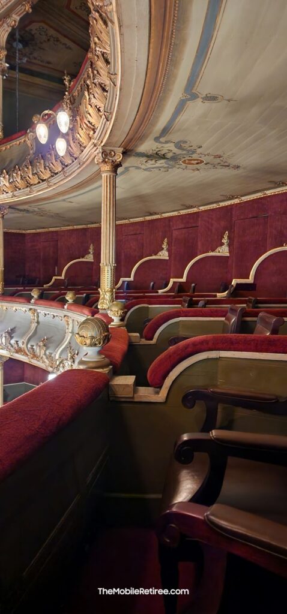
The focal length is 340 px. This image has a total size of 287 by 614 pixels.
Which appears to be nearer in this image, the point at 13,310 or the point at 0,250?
the point at 13,310

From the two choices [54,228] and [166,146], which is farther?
[54,228]

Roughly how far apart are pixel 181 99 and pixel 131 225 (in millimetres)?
7974

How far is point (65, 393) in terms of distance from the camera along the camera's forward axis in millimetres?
1214

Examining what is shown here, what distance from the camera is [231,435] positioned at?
42.4 inches

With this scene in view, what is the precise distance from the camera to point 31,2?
8.39 metres

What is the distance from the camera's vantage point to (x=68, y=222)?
12.2 metres

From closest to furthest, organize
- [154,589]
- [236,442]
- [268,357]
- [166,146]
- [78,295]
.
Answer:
1. [236,442]
2. [154,589]
3. [268,357]
4. [166,146]
5. [78,295]

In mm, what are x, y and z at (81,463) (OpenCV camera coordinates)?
(-237, 606, 1322)

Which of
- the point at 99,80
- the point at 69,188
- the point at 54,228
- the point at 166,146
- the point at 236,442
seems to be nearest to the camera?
the point at 236,442

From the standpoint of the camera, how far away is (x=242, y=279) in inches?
333

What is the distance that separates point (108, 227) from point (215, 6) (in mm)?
3170

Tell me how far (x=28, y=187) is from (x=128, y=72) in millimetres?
5157

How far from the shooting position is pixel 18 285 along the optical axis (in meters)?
13.4

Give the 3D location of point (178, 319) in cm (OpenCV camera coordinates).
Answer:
(34, 12, 332)

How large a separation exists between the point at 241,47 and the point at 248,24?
0.74 feet

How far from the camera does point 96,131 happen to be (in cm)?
444

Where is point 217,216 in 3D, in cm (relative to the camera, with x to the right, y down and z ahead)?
(194, -240, 905)

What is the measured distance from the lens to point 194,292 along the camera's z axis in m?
9.68

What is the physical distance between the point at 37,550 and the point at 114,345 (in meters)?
1.41

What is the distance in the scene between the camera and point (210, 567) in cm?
101

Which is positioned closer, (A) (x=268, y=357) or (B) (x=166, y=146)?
(A) (x=268, y=357)

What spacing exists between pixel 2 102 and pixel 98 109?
29.0ft
